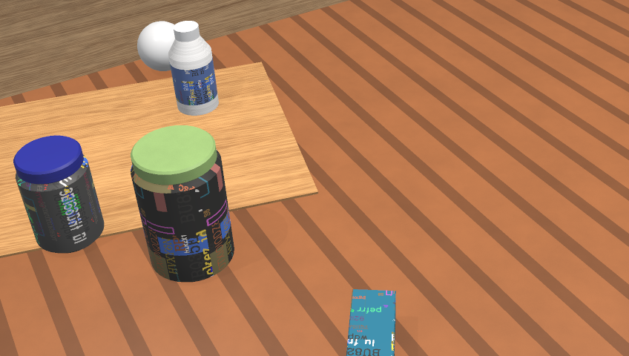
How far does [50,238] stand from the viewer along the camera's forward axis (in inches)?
32.50

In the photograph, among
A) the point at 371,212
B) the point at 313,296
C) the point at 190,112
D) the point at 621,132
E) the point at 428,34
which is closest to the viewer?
the point at 313,296

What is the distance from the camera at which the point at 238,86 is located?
3.582 feet

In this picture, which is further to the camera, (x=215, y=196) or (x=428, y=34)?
(x=428, y=34)

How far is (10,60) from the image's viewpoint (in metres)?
2.779

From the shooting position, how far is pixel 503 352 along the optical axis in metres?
0.717

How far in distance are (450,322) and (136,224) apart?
1.135ft

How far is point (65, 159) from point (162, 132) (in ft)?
0.331

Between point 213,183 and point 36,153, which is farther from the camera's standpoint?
point 36,153

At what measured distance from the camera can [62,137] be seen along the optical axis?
0.825 metres

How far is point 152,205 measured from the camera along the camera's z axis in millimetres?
747

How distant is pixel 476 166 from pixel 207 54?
0.348m

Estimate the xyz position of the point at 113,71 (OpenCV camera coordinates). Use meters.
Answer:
(-0.277, -0.147, 1.146)

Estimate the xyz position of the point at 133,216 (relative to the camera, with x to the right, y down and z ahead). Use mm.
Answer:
(-193, 41, 887)

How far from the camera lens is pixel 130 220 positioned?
881mm

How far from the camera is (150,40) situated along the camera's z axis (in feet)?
3.572

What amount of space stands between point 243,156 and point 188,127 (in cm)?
19.0
